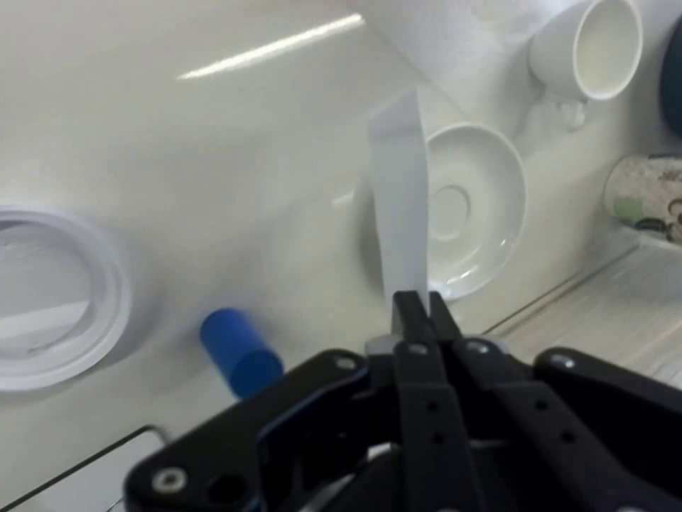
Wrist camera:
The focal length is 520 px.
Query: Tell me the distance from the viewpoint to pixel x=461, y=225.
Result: approx. 0.363m
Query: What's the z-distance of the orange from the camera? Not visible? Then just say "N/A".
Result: N/A
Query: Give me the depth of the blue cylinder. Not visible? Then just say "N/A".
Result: approx. 0.263m
